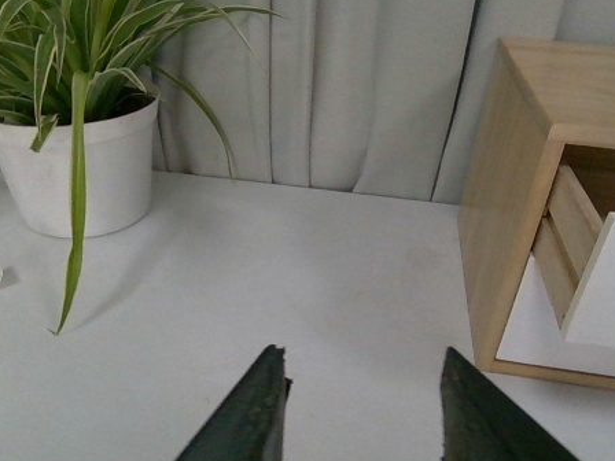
**Question:** Which is further into the scene, the spot at 559,33 or the cabinet at 511,201? Use a full sentence.
**Answer:** Seen from the camera, of the spot at 559,33 and the cabinet at 511,201 the further one is the spot at 559,33.

**Question:** Which is further into the scene, the spot at 413,157 or the spot at 478,435? Use a full sentence.
**Answer:** Seen from the camera, of the spot at 413,157 and the spot at 478,435 the further one is the spot at 413,157.

**Question:** Which is further into the scene, the spot at 114,415 or the spot at 147,169? Use a full sentence.
**Answer:** Seen from the camera, of the spot at 114,415 and the spot at 147,169 the further one is the spot at 147,169.

**Question:** Which is further into the scene, the spot at 196,19 or the spot at 139,335? Use a full sentence.
**Answer:** Seen from the camera, of the spot at 196,19 and the spot at 139,335 the further one is the spot at 196,19.

